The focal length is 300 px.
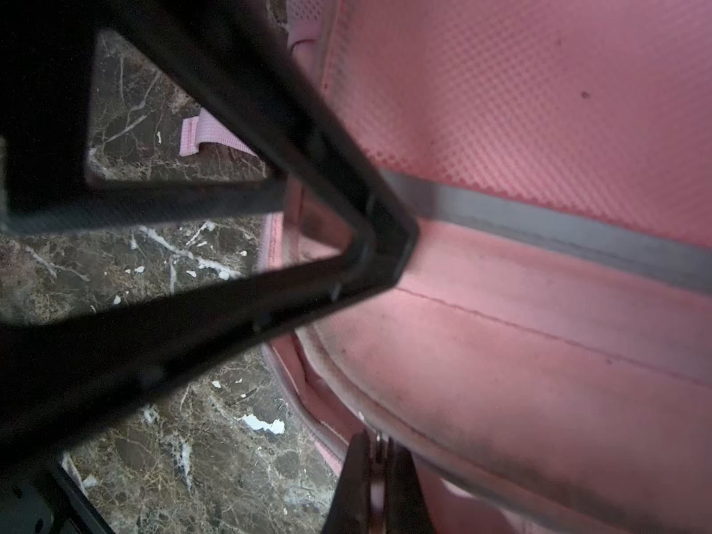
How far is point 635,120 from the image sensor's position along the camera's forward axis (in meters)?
0.06

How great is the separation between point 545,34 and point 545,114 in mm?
17

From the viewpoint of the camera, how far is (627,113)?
0.202 ft

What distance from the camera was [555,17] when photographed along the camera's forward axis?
65 millimetres

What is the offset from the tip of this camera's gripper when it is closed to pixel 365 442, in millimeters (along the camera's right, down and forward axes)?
(-2, -7, -9)

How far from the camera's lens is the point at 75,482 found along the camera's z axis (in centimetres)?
24.5

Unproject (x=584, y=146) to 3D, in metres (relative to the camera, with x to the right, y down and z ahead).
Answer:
(0.050, -0.024, 0.062)

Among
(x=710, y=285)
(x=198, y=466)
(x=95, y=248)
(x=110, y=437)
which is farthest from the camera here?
(x=95, y=248)

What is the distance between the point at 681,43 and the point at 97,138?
1.162ft

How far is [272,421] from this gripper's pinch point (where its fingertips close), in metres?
0.12

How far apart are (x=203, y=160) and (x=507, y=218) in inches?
8.98

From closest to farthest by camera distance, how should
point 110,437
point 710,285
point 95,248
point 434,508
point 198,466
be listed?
point 710,285, point 434,508, point 198,466, point 110,437, point 95,248

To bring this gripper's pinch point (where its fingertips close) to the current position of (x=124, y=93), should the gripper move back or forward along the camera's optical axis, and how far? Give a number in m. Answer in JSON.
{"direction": "forward", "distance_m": 0.168}

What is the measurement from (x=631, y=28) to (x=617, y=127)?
2.0 cm

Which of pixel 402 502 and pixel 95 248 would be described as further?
pixel 95 248

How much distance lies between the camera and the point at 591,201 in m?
0.06

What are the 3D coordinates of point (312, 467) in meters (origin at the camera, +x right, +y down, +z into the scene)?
(-0.027, 0.117, 0.184)

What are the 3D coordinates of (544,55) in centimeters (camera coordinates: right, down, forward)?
(4.2, -4.4, 6.5)

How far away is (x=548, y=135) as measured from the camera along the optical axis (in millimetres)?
64

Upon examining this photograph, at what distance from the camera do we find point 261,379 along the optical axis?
0.20 metres

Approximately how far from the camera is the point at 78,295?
26.0cm

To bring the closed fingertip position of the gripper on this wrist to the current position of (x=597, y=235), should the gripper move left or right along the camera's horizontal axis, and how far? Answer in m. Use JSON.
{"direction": "right", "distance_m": 0.047}

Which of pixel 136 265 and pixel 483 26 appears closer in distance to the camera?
pixel 483 26

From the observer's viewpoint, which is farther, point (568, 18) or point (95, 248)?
point (95, 248)

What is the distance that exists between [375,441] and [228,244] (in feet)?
0.57

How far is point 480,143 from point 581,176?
0.073 ft

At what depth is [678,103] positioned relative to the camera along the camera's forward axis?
0.06 metres
